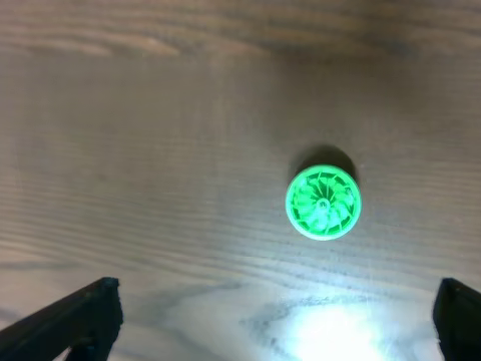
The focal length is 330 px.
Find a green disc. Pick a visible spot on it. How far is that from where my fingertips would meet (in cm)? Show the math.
Where the fingertips would meet: at (269, 296), depth ≈ 9.5 cm
Green disc: at (323, 195), depth ≈ 22.4 cm
Ahead = object depth - fingertip depth = 22.4 - 9.5 = 12.9 cm
Right of the fingertips ≈ 3.5 cm
Down from the fingertips ≈ -2.4 cm
Total distance = sqrt(ahead^2 + right^2 + down^2) = sqrt(12.9^2 + 3.5^2 + (-2.4)^2) = 13.6 cm
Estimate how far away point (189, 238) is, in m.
0.264
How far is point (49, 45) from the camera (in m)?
0.275
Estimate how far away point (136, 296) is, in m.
0.273
